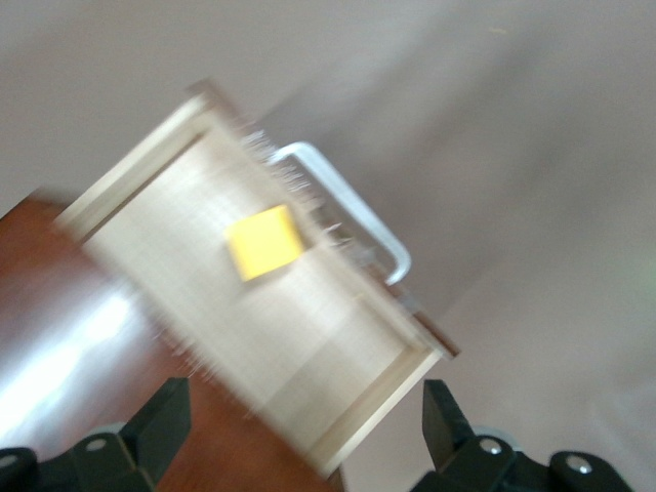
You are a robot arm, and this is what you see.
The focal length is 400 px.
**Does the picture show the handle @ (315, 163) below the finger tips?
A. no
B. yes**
A. no

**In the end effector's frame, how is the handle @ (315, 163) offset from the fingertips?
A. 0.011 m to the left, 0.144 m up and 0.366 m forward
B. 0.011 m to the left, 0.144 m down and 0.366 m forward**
A. 0.011 m to the left, 0.144 m up and 0.366 m forward

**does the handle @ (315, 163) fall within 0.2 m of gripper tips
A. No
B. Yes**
A. No

